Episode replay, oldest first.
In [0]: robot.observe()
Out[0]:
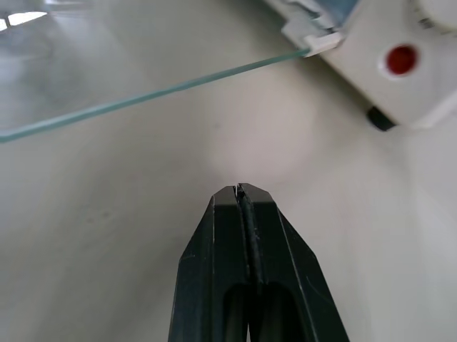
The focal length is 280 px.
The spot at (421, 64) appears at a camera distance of 13.0 cm.
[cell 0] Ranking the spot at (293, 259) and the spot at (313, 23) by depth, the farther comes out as the spot at (313, 23).
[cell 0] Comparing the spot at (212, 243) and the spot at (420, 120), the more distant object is the spot at (420, 120).
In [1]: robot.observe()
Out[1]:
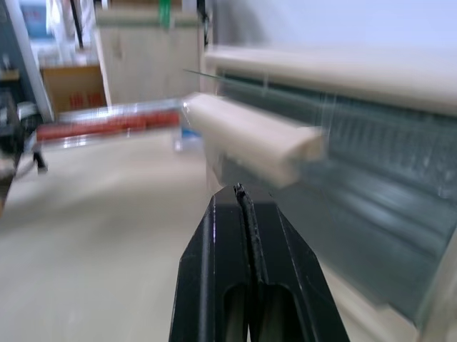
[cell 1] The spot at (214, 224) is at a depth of 7.0 cm.
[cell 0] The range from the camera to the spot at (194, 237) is 6.9 cm.
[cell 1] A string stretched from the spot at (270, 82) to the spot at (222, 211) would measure 17.6 cm.
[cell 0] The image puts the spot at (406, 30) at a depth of 12.9 cm.
